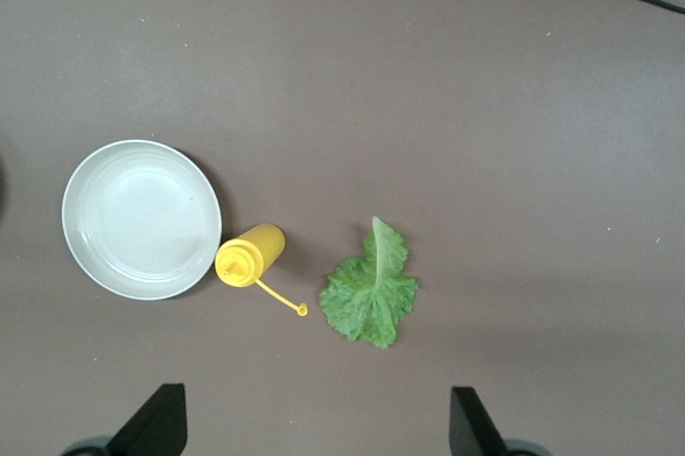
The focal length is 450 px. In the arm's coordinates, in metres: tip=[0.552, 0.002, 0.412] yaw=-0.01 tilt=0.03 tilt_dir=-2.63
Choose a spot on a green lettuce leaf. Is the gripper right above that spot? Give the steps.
Green lettuce leaf: at (368, 295)
Spot straight below the gripper: (348, 237)
Gap right in the picture: about 0.024 m
Gap up in the picture: about -0.070 m
Picture right, in the arm's axes = (cos(yaw), sin(yaw)) = (cos(-0.01), sin(-0.01)) = (1.000, -0.010)
Picture up, in the arm's axes = (-sin(yaw), cos(yaw)) = (0.010, 1.000)
Move = gap right * picture right + gap up * picture up = 0.024 * (1.000, -0.010) + (-0.070) * (0.010, 1.000) = (0.023, -0.070) m
Target = tip + move = (0.552, 0.002) + (0.023, -0.070) = (0.575, -0.068) m
Distance to move = sqrt(0.023^2 + (-0.070)^2) = 0.074 m
Lined up (within 0.02 m)? 0.074 >= 0.02, so no
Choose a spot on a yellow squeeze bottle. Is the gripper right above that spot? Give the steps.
Yellow squeeze bottle: at (246, 254)
Spot straight below the gripper: (348, 237)
Gap right in the picture: about -0.092 m
Gap up in the picture: about 0.005 m (as if seen from straight overhead; perspective puts the point's pixel below the landing spot)
Picture right, in the arm's axes = (cos(yaw), sin(yaw)) = (cos(-0.01), sin(-0.01)) = (1.000, -0.010)
Picture up, in the arm's axes = (-sin(yaw), cos(yaw)) = (0.010, 1.000)
Move = gap right * picture right + gap up * picture up = -0.092 * (1.000, -0.010) + 0.005 * (0.010, 1.000) = (-0.092, 0.006) m
Target = tip + move = (0.552, 0.002) + (-0.092, 0.006) = (0.460, 0.008) m
Distance to move = sqrt((-0.092)^2 + 0.006^2) = 0.092 m
Lined up (within 0.02 m)? 0.092 >= 0.02, so no
